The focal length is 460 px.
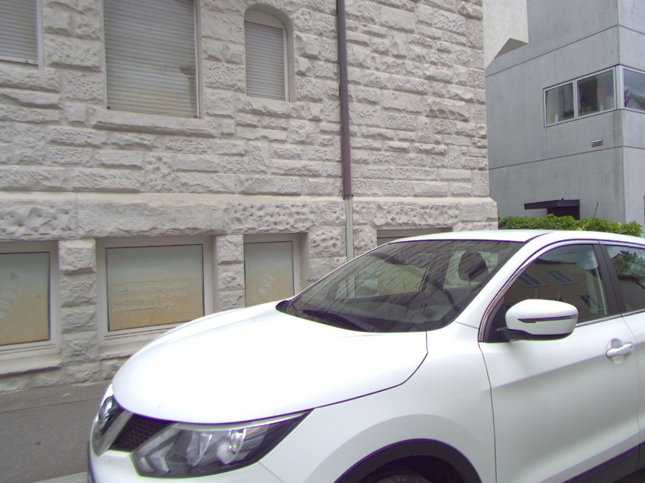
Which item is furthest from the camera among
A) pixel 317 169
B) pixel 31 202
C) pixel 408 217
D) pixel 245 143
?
pixel 408 217

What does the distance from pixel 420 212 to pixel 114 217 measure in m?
3.99

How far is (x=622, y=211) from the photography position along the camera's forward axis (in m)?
11.7

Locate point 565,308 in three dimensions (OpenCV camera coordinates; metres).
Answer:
(1.87, 0.50, 3.49)

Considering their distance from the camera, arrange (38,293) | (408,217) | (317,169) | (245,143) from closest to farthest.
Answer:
(38,293) → (245,143) → (317,169) → (408,217)

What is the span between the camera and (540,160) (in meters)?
13.6

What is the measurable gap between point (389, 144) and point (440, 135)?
1011 mm

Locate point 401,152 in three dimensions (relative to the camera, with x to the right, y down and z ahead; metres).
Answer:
(1.14, -1.23, 6.53)

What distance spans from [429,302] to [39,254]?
380 cm

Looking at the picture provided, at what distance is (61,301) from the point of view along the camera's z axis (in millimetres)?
4428

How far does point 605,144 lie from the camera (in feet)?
38.9

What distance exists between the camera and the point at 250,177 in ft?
17.8

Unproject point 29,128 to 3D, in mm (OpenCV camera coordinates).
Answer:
(-2749, -1025, 4388)

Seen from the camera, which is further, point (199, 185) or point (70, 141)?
point (199, 185)

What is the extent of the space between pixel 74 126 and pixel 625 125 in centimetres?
1271

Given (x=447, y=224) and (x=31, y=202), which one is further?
(x=447, y=224)

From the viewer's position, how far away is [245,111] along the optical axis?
17.8ft

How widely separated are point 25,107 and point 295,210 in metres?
2.89

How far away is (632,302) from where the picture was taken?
314 centimetres

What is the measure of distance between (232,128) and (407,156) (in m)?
2.60

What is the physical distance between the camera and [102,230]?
462 centimetres

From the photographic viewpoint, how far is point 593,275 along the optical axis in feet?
8.34

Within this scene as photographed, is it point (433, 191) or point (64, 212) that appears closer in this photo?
point (64, 212)
